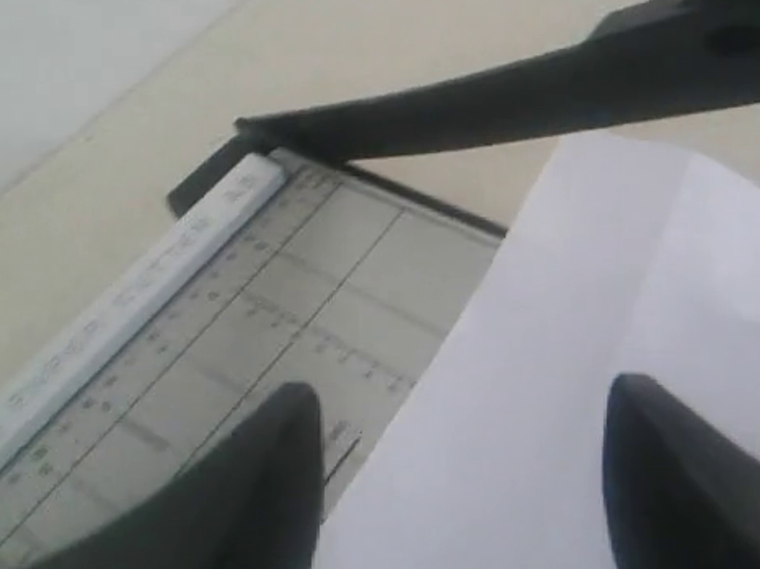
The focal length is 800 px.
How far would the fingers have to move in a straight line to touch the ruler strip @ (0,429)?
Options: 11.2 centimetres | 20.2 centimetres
20.2 centimetres
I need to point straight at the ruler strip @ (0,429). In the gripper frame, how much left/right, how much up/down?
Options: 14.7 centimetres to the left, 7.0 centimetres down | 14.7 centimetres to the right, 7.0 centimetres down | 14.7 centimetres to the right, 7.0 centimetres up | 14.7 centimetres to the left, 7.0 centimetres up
14.7 centimetres to the left, 7.0 centimetres down
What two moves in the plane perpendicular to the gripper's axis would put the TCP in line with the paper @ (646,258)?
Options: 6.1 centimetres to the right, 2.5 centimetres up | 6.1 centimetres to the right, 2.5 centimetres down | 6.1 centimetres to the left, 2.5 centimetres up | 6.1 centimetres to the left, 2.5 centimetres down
6.1 centimetres to the right, 2.5 centimetres down
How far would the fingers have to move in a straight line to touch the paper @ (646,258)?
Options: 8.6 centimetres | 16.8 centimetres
16.8 centimetres
